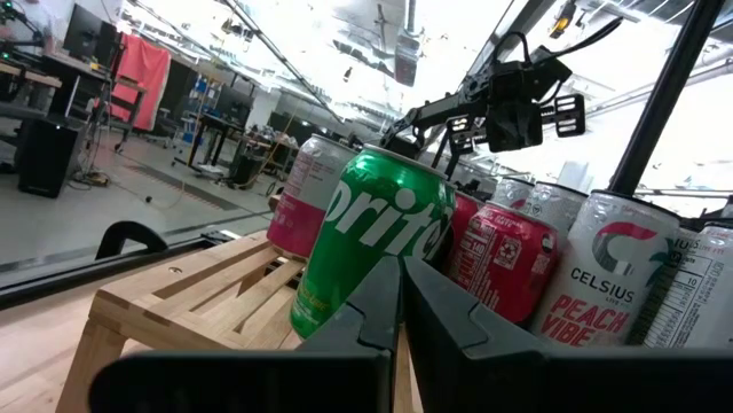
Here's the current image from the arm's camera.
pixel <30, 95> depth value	317cm
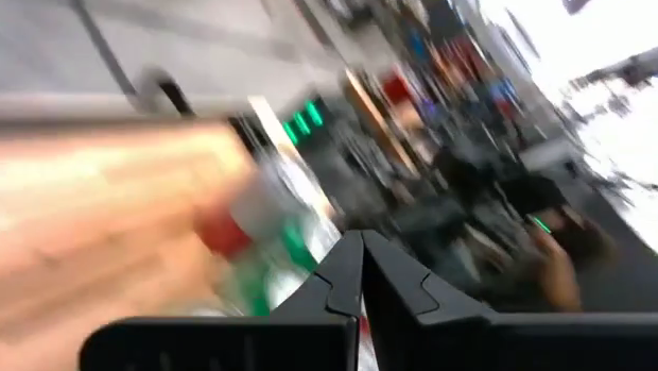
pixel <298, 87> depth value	330cm
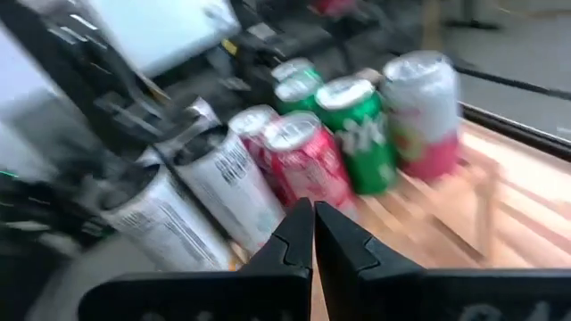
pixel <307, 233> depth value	8cm
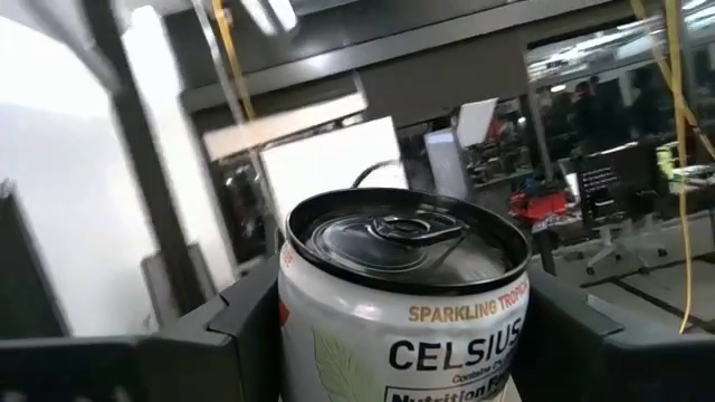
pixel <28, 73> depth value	222cm
